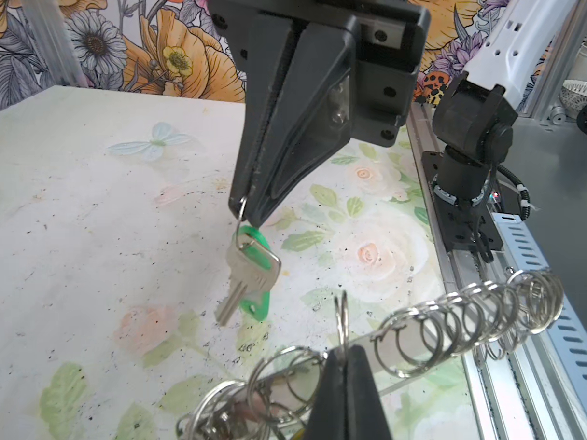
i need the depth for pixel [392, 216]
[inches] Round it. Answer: 16in
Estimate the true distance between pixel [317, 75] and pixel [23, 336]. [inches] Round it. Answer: 13in
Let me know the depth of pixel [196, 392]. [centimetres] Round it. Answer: 28cm
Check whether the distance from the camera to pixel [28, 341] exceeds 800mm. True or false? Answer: False
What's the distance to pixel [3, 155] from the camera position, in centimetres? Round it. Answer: 53cm
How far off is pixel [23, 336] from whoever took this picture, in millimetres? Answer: 327mm
